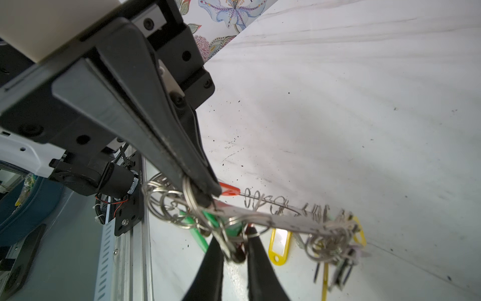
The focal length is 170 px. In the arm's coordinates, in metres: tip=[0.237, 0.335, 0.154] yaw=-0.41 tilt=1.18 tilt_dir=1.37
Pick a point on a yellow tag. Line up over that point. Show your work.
Yellow tag: at (281, 235)
Where the gripper would land: (286, 260)
Error right in the image ≈ -0.001 m
Error up in the image ≈ 0.024 m
Image right, in the arm's axes = (cos(yaw), sin(yaw)) = (cos(-0.41), sin(-0.41)) = (0.917, -0.399)
Image up, in the arm's axes = (-sin(yaw), cos(yaw)) = (0.399, 0.917)
Move = error right × image right + error up × image up = -0.001 × (0.917, -0.399) + 0.024 × (0.399, 0.917) = (0.009, 0.022) m
Goal = tip + move = (0.237, 0.335) + (0.009, 0.022) = (0.246, 0.357) m
Distance to move = √(0.009² + 0.022²) = 0.024 m
Lined up already (within 0.02 m)? 0.024 ≥ 0.02, so no
